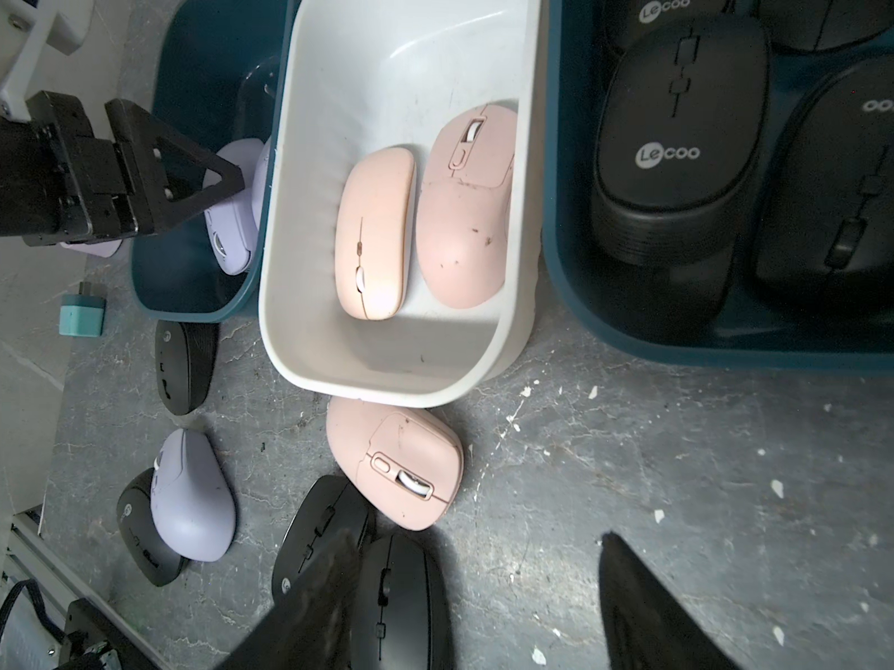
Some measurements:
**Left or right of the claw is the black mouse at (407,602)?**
left

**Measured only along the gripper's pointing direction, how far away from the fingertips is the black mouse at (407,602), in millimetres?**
64mm

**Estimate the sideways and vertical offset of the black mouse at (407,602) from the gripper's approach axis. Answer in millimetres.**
left by 43mm, down by 133mm

